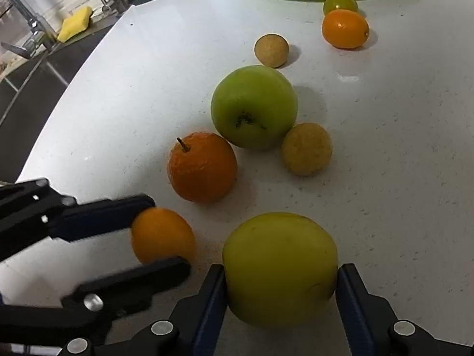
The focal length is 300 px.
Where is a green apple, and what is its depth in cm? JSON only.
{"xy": [254, 106], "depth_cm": 15.0}
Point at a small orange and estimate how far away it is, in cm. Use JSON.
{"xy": [346, 29], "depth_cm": 19.1}
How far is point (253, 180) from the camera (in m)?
0.18
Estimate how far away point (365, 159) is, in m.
0.17
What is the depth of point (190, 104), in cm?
22.2
